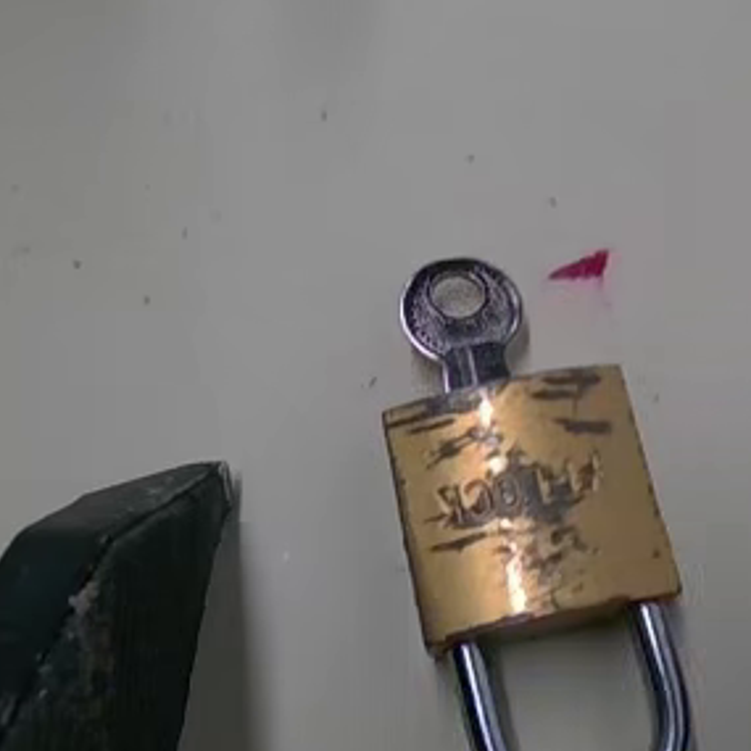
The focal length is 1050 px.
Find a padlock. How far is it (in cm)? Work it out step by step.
Pixel: (533, 528)
Opposite edges: (412, 569), (660, 518)
Apparent span = sqrt((660 - 412)^2 + (569 - 518)^2) = 253 px
True span: about 2.3 cm
Distance from the camera = focal length * true span / apparent span = 1050 * 2.3 / 253 = 9.5 cm
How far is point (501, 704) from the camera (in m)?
0.094
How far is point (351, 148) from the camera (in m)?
0.121
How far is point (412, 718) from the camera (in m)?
0.095
